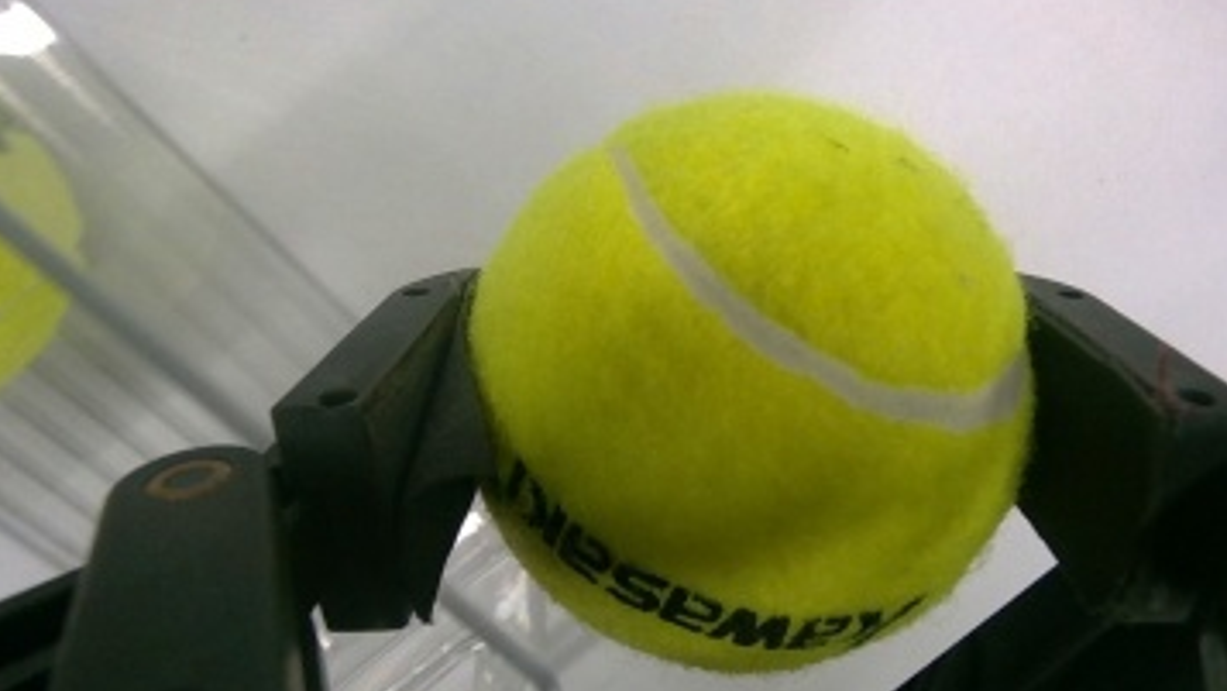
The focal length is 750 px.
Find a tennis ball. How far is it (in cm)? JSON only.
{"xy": [750, 307], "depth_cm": 7.5}
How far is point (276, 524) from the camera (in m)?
0.065
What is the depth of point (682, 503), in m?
0.074
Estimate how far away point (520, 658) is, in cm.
21.1
